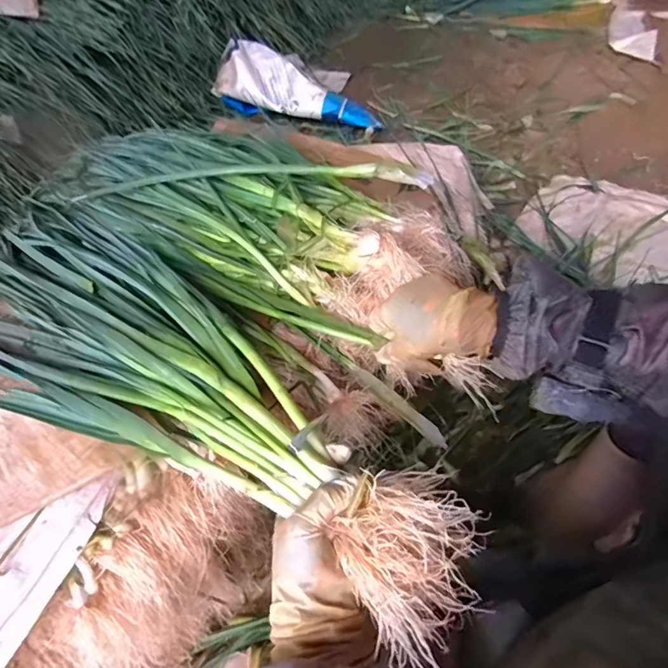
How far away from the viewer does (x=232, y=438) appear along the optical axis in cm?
39.6

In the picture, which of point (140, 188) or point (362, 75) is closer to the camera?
point (140, 188)

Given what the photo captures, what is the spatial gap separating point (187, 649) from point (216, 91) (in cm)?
159.8

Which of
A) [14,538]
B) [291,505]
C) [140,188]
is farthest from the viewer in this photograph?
[140,188]

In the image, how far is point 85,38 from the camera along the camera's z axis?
1223 millimetres

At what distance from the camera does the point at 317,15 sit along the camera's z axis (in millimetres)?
1905

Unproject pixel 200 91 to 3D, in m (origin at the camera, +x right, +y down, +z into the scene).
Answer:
(-0.454, -0.827, 1.533)

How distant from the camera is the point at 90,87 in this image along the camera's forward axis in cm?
122.7

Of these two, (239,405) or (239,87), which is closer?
(239,405)

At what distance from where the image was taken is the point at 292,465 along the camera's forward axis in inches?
14.04

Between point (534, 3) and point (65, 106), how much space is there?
2.029 m

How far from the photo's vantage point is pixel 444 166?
1.125 metres

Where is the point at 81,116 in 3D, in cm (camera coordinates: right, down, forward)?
(-69.7, -60.1, 123.9)

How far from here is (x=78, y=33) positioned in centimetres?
121.7

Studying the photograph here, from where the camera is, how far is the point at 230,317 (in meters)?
0.552

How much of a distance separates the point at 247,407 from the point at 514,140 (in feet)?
4.525

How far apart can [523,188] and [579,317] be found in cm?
103.9

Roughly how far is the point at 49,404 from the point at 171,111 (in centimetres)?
125.3

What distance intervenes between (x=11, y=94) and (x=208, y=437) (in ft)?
4.044

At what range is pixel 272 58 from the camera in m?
1.446

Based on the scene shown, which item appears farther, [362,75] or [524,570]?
[362,75]

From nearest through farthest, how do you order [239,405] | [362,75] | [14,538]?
1. [239,405]
2. [14,538]
3. [362,75]

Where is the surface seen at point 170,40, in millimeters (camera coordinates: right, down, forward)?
(-507, -909, 1392)
